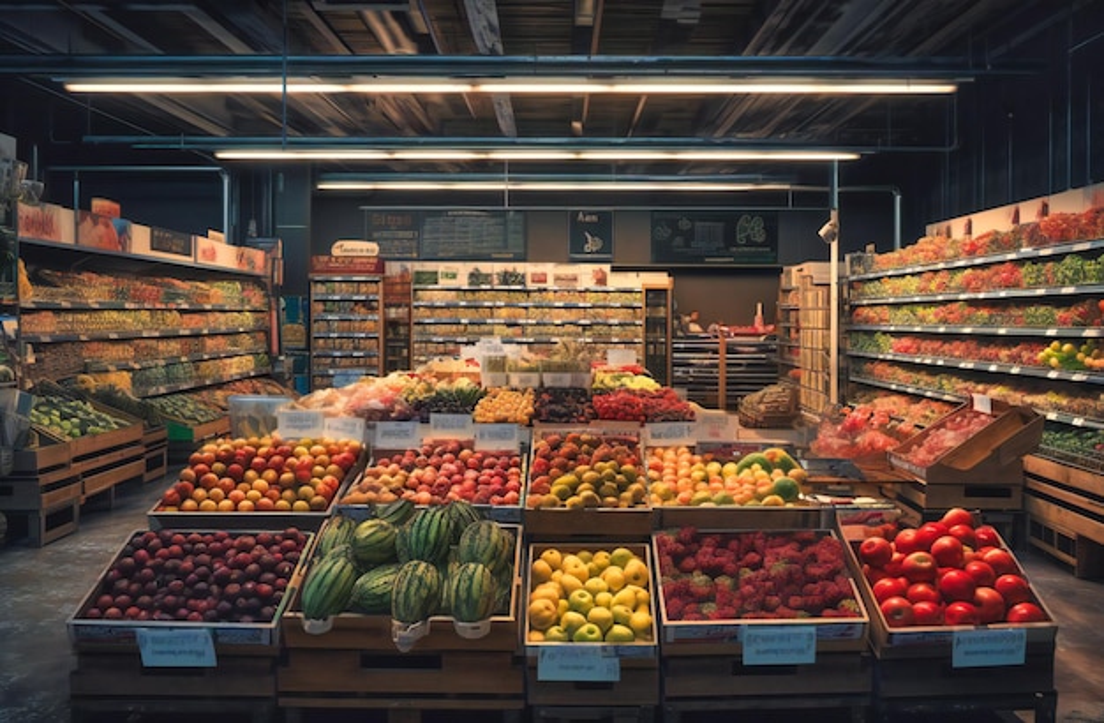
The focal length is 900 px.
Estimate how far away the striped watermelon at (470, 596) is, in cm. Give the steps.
Endpoints: (473, 562), (473, 623)
Real size ~ 20.4 cm
Apparent size = 623 - 562 = 61 px
Depth = focal length * real size / apparent size = 900 * 20.4 / 61 = 301.0 cm
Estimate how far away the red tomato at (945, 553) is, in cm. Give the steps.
Endpoints: (930, 551), (964, 551)
Real size ~ 12.7 cm
Apparent size = 964 - 930 = 34 px
Depth = focal length * real size / apparent size = 900 * 12.7 / 34 = 336.2 cm
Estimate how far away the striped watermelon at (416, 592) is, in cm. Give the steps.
Endpoints: (416, 560), (416, 623)
Real size ~ 21.3 cm
Apparent size = 623 - 560 = 63 px
Depth = focal length * real size / apparent size = 900 * 21.3 / 63 = 304.3 cm
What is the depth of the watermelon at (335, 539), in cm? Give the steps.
Endpoints: (338, 514), (321, 557)
Real size ~ 18.2 cm
Apparent size = sqrt((338 - 321)**2 + (557 - 514)**2) = 46 px
Depth = focal length * real size / apparent size = 900 * 18.2 / 46 = 356.1 cm
